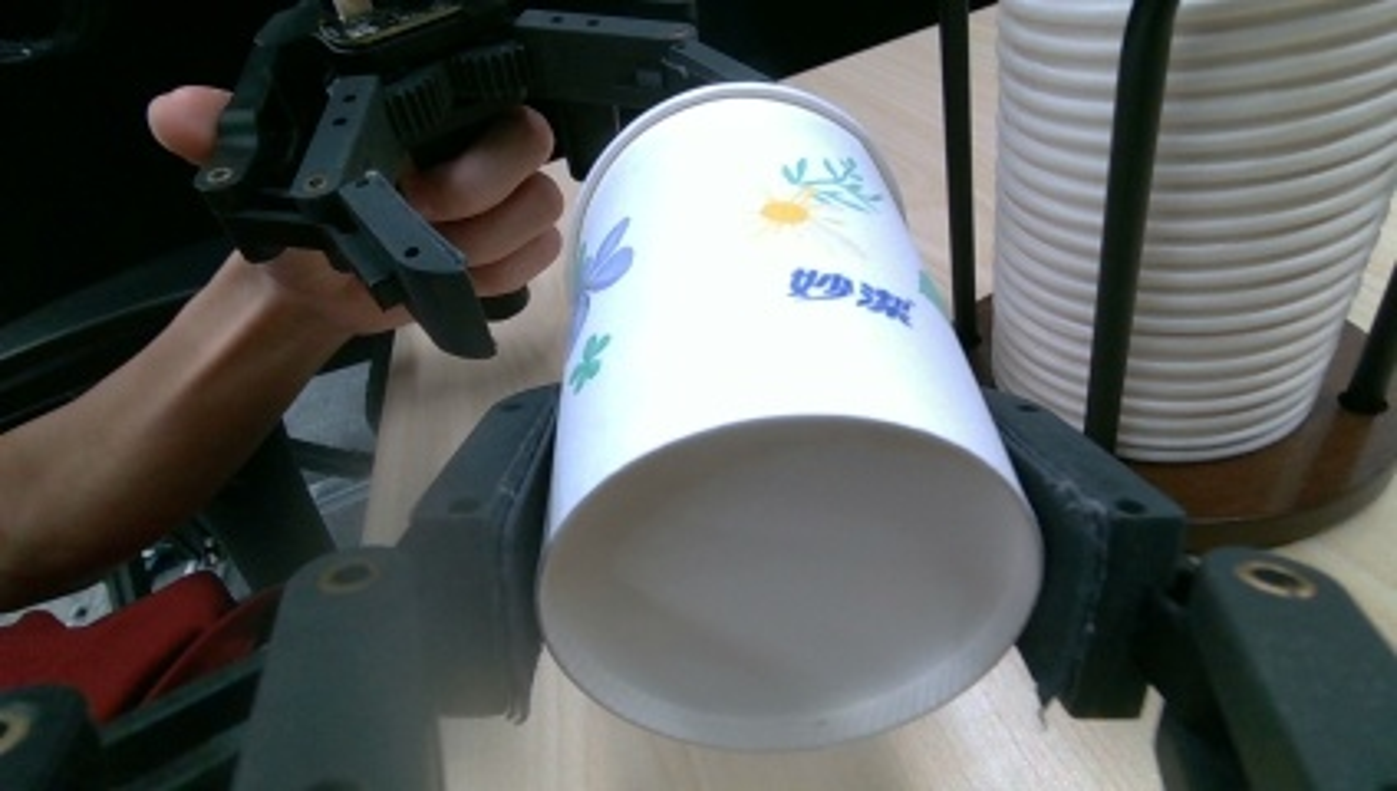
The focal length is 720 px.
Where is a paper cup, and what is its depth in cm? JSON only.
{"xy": [792, 552], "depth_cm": 6.2}
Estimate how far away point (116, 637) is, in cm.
25.2
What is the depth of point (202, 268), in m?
0.392
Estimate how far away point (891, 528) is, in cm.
6.1
